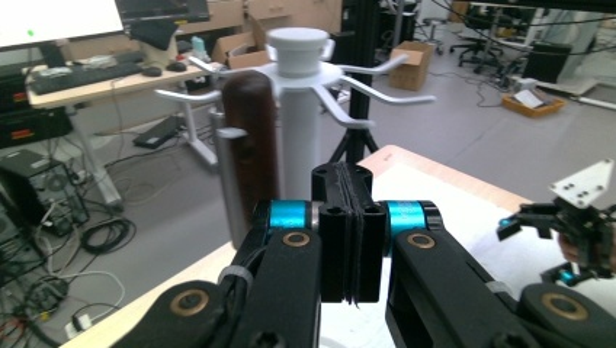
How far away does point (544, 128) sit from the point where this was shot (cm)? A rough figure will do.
That's 239 cm.
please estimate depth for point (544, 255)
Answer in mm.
About 581 mm.
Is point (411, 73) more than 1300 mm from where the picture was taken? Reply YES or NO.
YES
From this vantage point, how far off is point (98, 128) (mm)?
I'd estimate 1711 mm.
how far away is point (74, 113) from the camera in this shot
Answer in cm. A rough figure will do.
The depth is 154 cm.
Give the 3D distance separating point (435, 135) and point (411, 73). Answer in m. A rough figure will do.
My estimate is 0.96 m.
